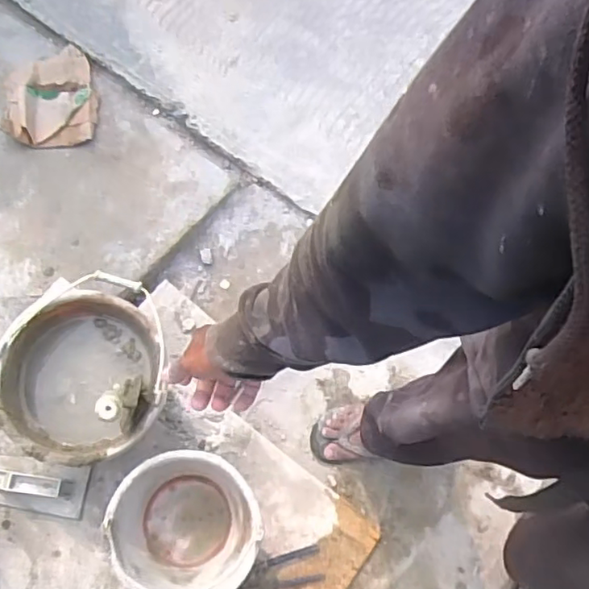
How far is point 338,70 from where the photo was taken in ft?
4.644

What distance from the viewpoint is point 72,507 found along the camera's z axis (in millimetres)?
1058

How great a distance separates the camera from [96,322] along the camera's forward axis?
3.414 feet

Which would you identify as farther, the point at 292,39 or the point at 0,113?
the point at 292,39

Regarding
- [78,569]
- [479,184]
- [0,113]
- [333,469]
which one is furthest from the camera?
[0,113]

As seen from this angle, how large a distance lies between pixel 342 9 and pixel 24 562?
1.338 meters

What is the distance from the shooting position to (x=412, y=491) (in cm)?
118.2

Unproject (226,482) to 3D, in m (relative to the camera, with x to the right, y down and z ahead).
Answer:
(-0.113, 0.312, 1.004)

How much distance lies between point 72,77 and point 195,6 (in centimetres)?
35.1

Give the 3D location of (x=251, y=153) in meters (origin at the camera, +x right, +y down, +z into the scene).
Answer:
(-0.094, -0.312, 1.326)

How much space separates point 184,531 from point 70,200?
716 millimetres

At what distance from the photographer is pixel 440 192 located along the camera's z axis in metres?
0.284

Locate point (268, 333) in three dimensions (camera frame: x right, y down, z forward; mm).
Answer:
(-20, 31, 475)

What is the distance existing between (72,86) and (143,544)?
984mm

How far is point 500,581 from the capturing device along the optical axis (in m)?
1.132

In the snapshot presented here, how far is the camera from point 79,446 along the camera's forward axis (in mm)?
970

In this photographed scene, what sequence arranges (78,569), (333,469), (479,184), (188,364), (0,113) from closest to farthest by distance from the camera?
(479,184), (188,364), (78,569), (333,469), (0,113)

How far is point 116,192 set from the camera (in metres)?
1.302

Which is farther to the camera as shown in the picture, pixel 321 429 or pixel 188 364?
pixel 321 429

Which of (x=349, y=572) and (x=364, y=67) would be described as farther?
(x=364, y=67)

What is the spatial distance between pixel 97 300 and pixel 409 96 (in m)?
0.807

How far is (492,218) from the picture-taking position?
0.867ft

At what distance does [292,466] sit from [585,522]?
23.83 inches
